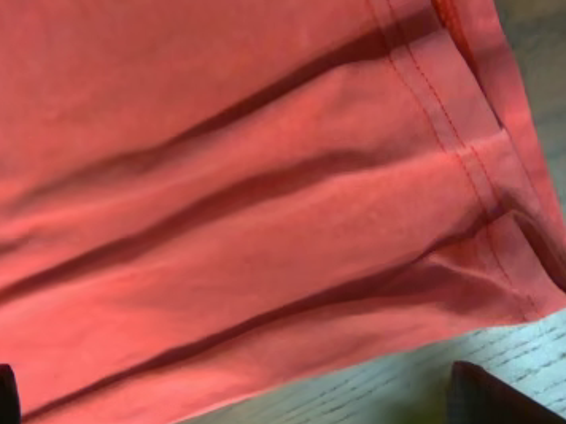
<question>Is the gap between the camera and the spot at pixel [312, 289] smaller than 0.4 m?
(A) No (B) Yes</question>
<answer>B</answer>
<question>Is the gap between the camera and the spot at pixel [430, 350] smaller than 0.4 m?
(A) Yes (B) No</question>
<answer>A</answer>
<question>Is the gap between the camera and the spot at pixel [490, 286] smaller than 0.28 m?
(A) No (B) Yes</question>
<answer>B</answer>
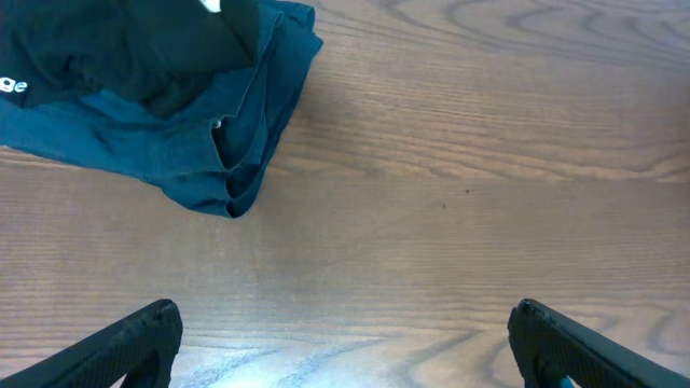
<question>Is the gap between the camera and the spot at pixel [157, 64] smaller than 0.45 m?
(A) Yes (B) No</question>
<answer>A</answer>
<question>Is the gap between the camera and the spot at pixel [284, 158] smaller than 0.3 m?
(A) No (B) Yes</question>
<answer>A</answer>
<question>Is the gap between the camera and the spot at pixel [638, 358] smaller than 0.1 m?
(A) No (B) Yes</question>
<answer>B</answer>
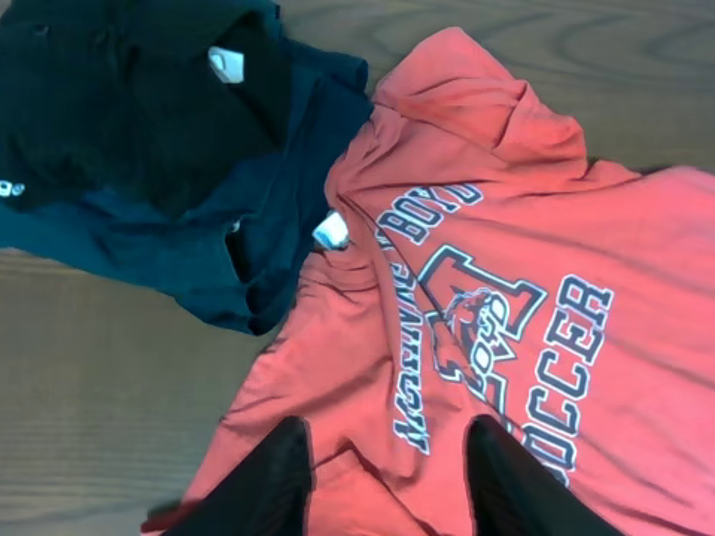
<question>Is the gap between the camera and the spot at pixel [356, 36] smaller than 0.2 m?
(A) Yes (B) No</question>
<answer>B</answer>
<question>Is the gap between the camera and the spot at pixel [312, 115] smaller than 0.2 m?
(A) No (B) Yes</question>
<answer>A</answer>
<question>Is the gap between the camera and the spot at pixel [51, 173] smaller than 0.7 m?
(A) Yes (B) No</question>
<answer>A</answer>
